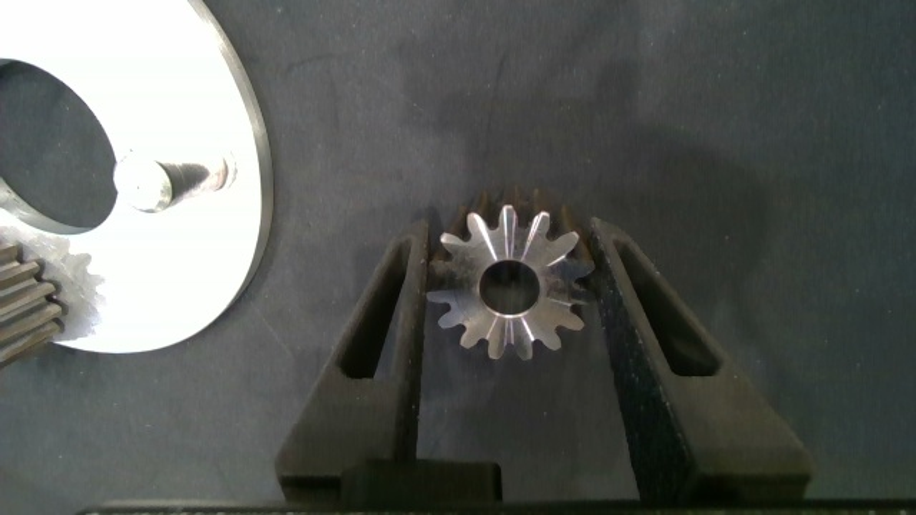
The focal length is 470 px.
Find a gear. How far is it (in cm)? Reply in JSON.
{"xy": [510, 293], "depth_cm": 12.2}
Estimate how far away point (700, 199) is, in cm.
12.5
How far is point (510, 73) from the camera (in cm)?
11.9
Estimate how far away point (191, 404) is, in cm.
17.7
